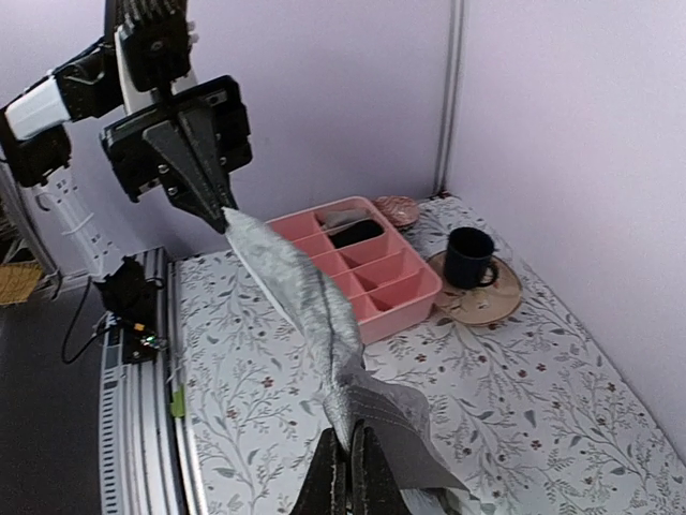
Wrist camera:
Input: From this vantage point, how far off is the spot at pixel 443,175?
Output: 0.949 m
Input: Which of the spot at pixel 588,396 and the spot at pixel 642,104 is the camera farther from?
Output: the spot at pixel 588,396
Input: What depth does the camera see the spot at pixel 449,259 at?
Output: 0.641 m
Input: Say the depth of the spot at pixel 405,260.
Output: 0.666 m
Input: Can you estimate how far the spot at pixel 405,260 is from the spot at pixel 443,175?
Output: 0.393 m
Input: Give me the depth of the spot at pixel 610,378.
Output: 0.504 m
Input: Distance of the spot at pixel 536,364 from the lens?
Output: 0.546 m
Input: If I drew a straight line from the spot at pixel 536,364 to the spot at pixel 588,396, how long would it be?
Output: 0.113 m
